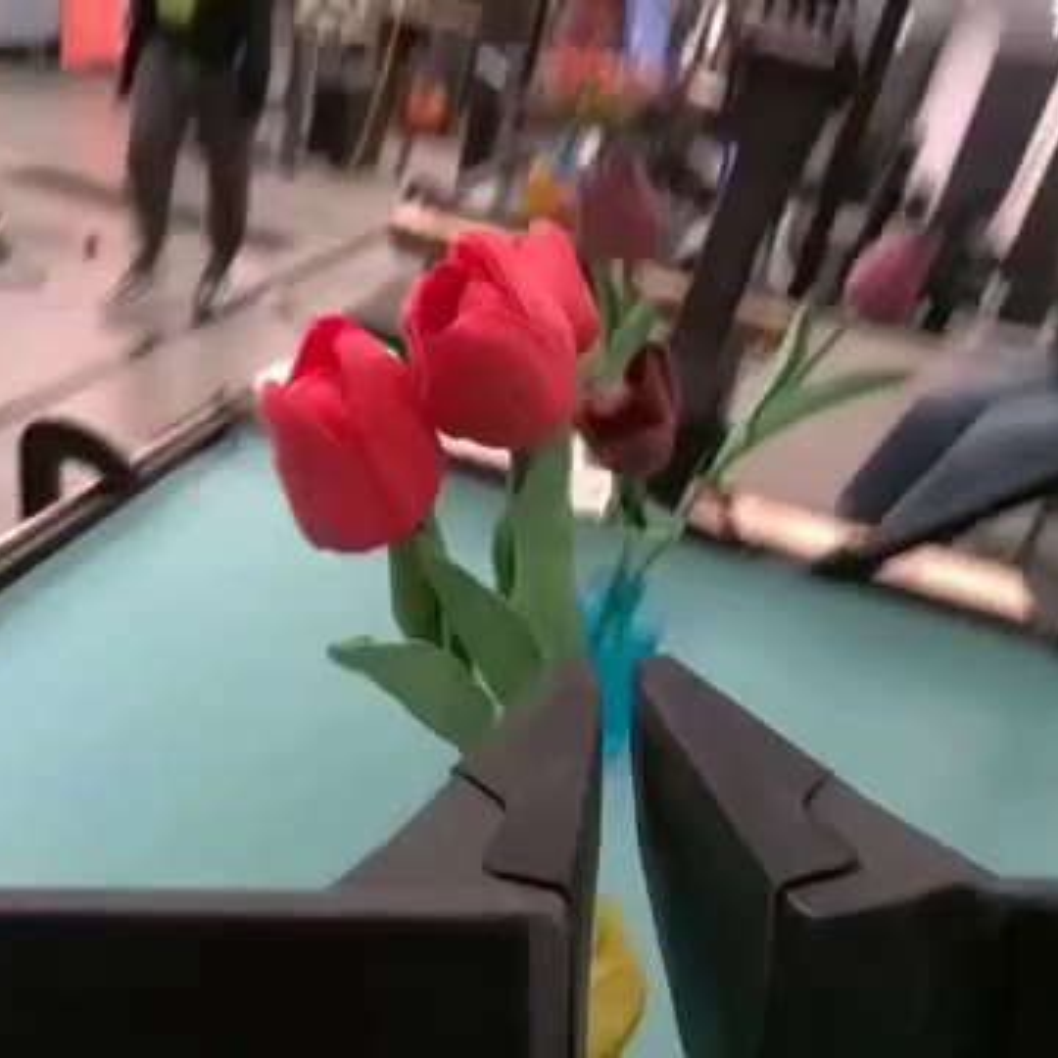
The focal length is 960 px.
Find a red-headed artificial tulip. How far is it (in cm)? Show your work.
Pixel: (492, 354)
Opposite edges: (490, 233), (490, 445)
Apparent size = 445 - 233 = 212 px
Real size ≈ 4.3 cm
Distance from the camera = focal length · real size / apparent size = 960 · 4.3 / 212 = 19.5 cm
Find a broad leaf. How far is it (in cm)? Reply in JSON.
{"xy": [415, 671], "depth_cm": 22.9}
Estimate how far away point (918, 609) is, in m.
0.800
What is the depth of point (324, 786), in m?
0.504
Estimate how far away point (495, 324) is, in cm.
18.7
